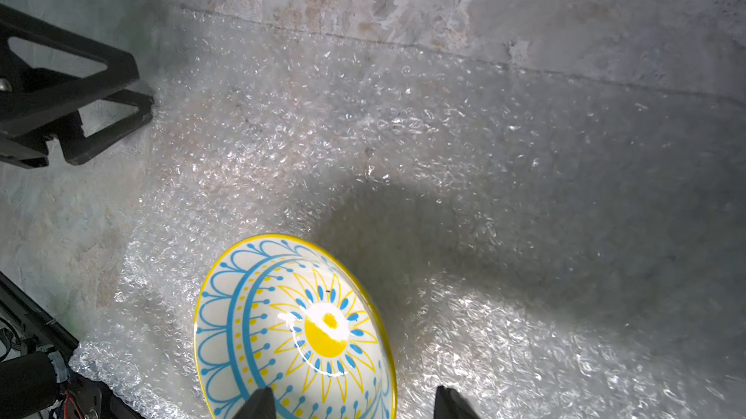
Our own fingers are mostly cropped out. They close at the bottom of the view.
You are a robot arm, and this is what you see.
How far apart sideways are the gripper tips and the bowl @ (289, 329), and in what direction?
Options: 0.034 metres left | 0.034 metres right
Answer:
0.034 metres left
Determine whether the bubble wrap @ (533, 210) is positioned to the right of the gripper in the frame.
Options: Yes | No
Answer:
Yes
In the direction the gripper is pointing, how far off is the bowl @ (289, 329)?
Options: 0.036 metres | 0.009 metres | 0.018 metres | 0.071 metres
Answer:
0.071 metres
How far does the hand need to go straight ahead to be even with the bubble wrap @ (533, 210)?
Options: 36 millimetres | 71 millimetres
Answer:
71 millimetres
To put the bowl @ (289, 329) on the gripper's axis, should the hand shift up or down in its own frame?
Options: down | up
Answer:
down
